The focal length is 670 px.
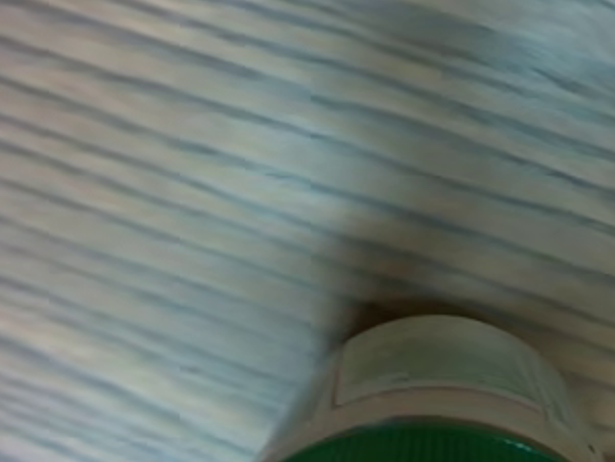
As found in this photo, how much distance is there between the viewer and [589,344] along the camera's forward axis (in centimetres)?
14.9

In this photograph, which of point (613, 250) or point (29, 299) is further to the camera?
point (29, 299)

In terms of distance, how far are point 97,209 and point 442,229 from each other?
0.257 feet

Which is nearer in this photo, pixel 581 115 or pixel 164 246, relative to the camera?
pixel 581 115

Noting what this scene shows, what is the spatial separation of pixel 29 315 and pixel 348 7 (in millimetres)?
103

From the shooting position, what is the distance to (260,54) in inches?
5.87

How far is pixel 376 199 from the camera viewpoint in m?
0.15

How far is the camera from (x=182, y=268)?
0.531ft

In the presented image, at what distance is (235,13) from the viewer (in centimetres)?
14.8

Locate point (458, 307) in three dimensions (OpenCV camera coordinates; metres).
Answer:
(0.036, 0.018, 0.153)

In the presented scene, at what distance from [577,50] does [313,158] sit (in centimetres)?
6.2

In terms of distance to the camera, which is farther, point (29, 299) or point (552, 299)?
point (29, 299)

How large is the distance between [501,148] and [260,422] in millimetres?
89

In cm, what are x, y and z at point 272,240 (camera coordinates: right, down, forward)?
(-0.7, 0.2, 15.7)

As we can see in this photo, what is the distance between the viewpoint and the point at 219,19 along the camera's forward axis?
149 mm

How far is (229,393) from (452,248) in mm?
65

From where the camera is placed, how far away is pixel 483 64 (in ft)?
0.46

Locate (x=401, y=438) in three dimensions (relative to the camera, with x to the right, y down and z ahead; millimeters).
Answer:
(12, 25, 79)

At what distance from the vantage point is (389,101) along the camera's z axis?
5.76 inches

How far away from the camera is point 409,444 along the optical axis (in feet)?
0.26

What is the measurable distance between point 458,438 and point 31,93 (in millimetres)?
124
